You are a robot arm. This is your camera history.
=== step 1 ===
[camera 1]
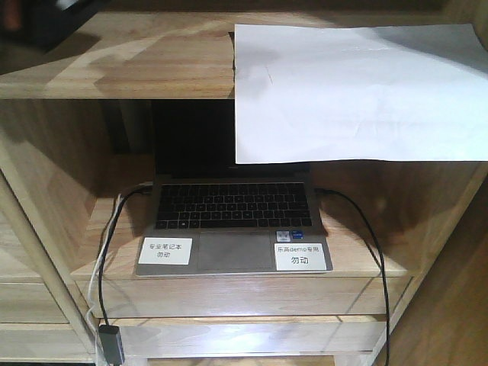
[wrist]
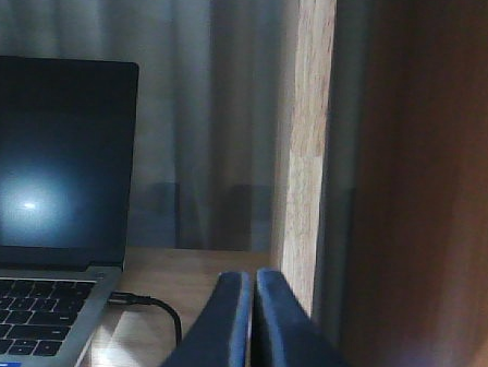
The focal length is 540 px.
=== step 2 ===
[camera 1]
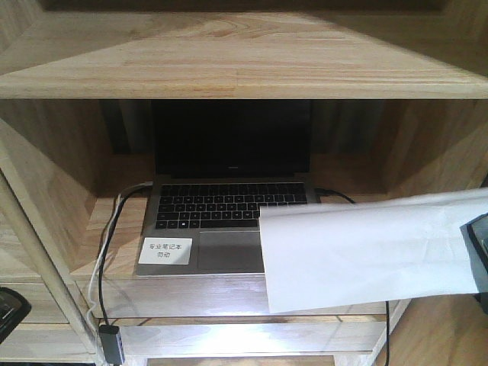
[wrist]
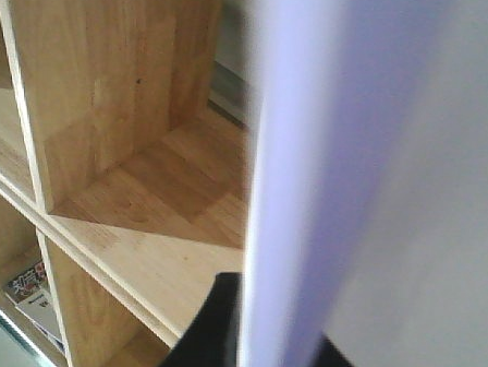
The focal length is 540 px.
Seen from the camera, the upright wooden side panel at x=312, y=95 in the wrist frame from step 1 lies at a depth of 27 cm.
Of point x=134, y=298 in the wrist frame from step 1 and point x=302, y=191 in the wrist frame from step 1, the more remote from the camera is point x=134, y=298 in the wrist frame from step 1.
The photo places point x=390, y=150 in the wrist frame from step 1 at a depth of 62 cm.
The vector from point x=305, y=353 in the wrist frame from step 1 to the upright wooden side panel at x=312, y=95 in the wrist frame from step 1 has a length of 20 cm.
